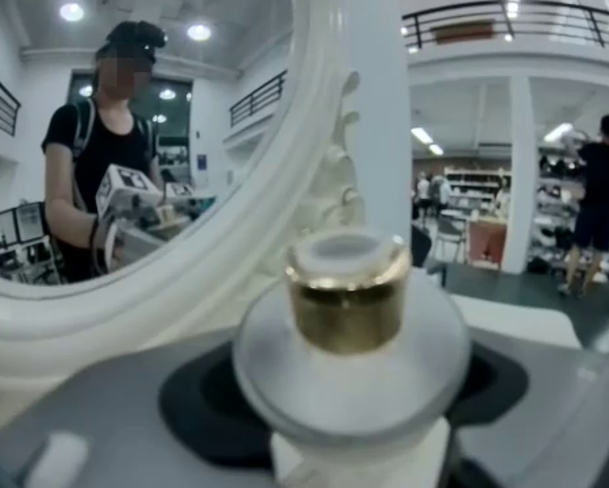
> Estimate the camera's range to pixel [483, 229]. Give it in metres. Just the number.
1.863
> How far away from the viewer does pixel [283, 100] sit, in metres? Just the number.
0.201
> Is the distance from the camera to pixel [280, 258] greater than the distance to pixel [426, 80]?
Nope.
